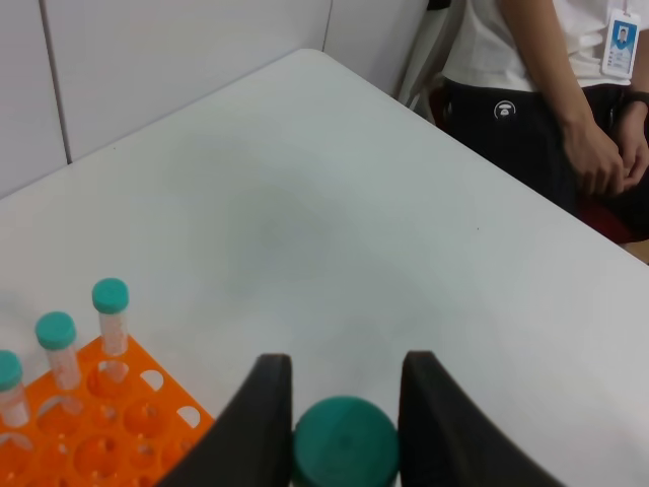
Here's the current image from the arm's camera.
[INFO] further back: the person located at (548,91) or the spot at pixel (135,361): person located at (548,91)
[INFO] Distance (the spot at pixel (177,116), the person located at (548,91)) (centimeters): 60.7
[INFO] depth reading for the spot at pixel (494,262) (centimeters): 60.5
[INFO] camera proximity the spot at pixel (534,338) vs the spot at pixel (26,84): spot at pixel (26,84)
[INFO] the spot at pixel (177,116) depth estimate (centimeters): 63.5
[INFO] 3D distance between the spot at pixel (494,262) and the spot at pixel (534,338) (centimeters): 8.6
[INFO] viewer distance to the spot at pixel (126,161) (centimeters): 58.1
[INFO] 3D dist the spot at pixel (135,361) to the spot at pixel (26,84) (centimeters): 22.7
